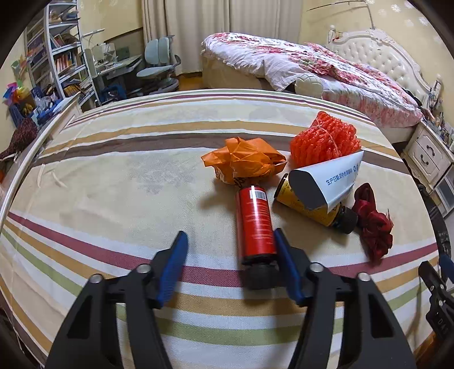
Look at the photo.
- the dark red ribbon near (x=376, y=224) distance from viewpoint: 10.0 centimetres.
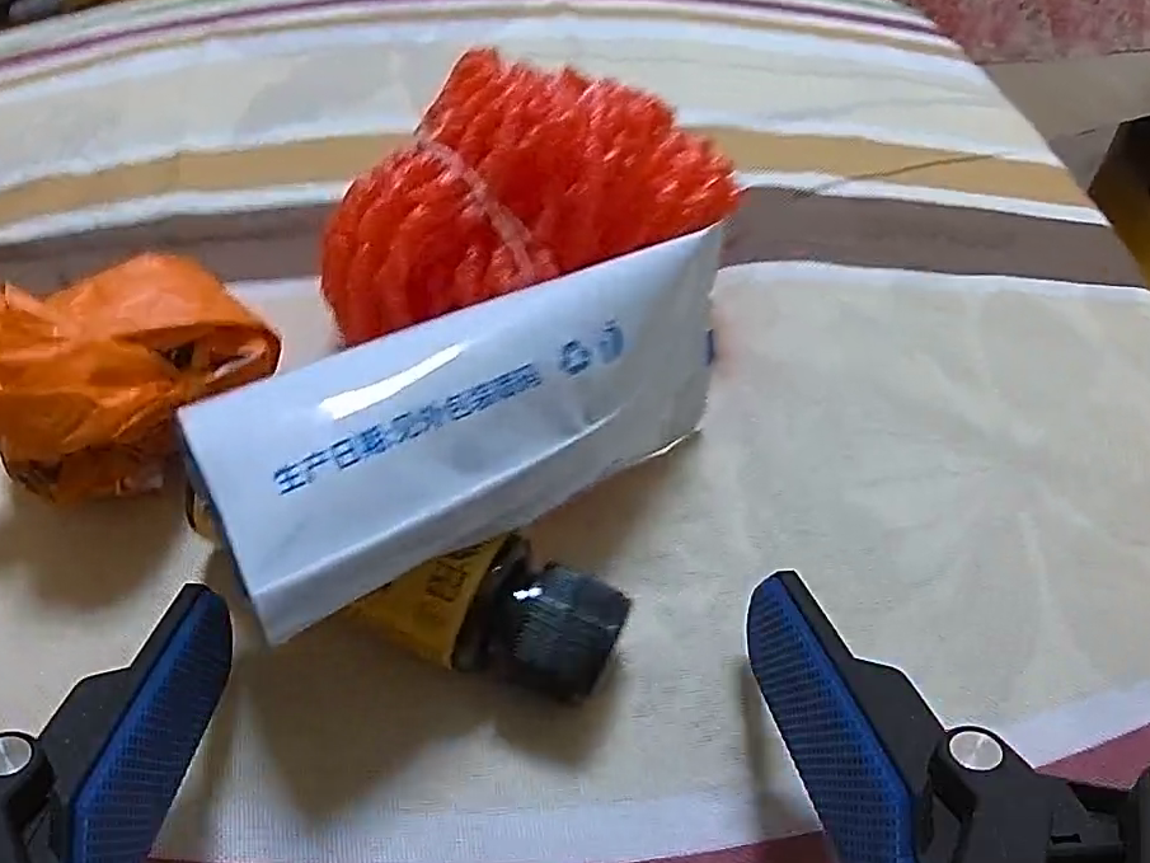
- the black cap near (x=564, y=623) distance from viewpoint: 10.5 centimetres.
